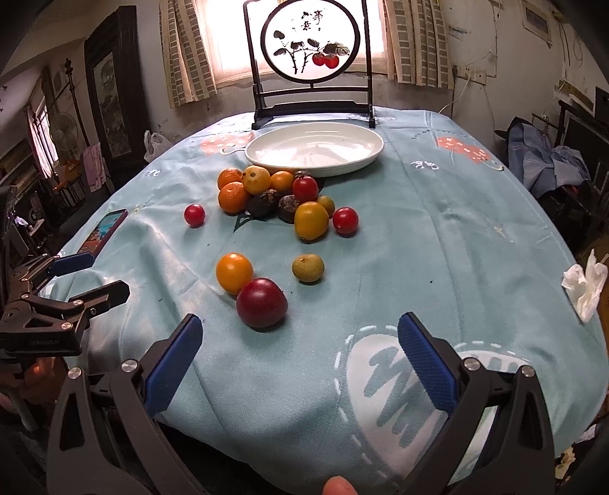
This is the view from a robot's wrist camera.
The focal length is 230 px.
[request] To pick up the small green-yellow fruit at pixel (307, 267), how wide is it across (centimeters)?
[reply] 2.9
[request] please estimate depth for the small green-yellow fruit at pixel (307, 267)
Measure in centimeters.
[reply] 20.0
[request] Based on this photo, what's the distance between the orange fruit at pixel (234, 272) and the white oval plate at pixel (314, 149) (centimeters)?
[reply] 33.8
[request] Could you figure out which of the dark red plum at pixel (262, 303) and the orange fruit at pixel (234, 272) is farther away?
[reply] orange fruit
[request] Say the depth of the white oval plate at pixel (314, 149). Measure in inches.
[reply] 17.3
